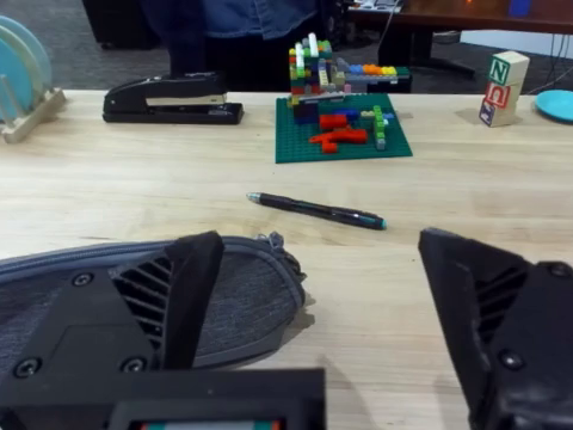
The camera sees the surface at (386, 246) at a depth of 39 cm.
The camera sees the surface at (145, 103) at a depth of 59 cm.
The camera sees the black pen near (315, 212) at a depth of 43 cm.
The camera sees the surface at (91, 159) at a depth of 53 cm.
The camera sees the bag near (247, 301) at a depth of 29 cm.
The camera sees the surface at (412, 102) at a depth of 60 cm.
